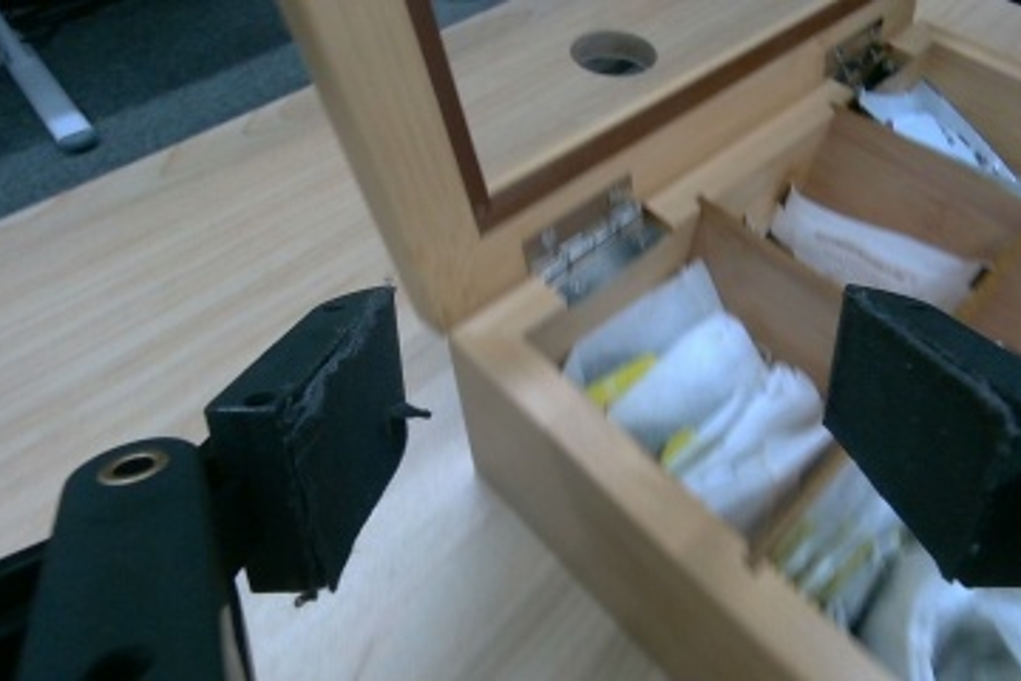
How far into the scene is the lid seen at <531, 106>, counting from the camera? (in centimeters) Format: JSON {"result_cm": 32.1}
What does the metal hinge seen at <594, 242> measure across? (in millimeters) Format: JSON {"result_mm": 19}
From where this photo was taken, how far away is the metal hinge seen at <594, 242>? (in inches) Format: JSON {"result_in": 6.3}
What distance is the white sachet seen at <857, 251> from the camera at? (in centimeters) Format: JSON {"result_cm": 20.1}
